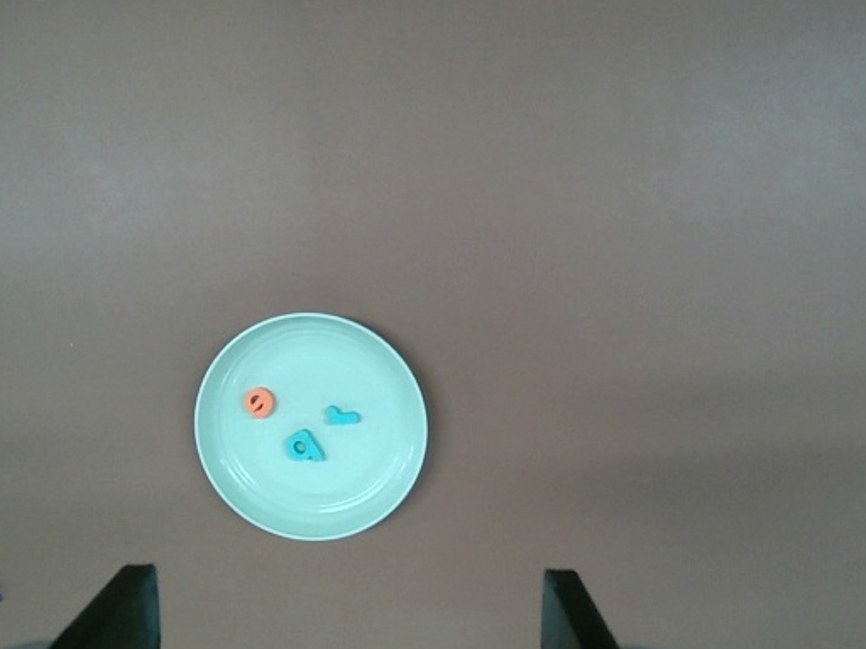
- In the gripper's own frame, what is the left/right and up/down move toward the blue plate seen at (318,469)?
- Left 5.7 centimetres, then down 9.7 centimetres
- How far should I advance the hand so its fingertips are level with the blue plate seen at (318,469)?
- 40.7 centimetres
